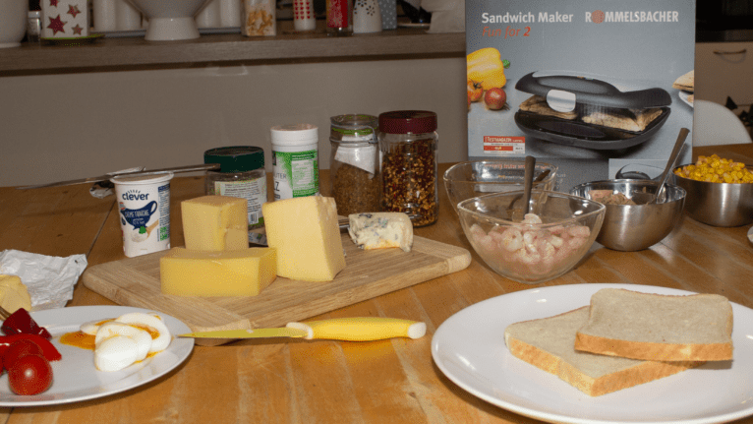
- Could you check which is nearer to the camera, the glass bowl with shrimp near 531,231 or the slice of white bread near 579,365?
- The slice of white bread
- At what distance from the camera does the metal mixing bowl near 636,215 appear in cm?
- Around 100.0 cm
- How far from the slice of white bread near 579,365 is the metal mixing bowl near 636,215 in cm?
- Around 30.1 cm
- Roughly how far is the glass bowl with shrimp near 531,231 from the yellow handled knife near 328,331 in the actual scene in cm?
- Around 21.0 cm
